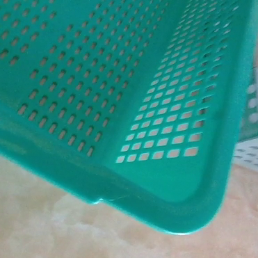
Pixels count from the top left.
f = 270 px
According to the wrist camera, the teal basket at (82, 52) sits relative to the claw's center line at 1.6 cm up.
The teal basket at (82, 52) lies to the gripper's left.
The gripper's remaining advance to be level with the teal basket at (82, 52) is 17.9 cm.
